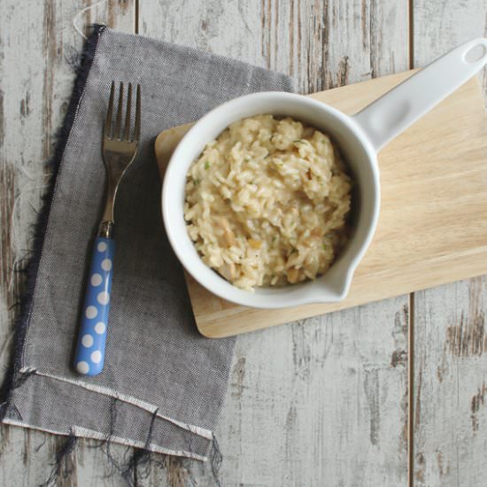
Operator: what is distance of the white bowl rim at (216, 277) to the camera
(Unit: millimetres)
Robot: Close to 613 mm.
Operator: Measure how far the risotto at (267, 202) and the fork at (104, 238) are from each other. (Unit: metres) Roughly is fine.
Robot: I get 0.14 m.
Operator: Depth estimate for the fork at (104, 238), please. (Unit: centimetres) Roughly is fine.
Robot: 67 cm or so.
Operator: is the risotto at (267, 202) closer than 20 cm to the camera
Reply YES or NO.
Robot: NO
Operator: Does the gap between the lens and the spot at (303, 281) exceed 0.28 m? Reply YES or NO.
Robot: YES
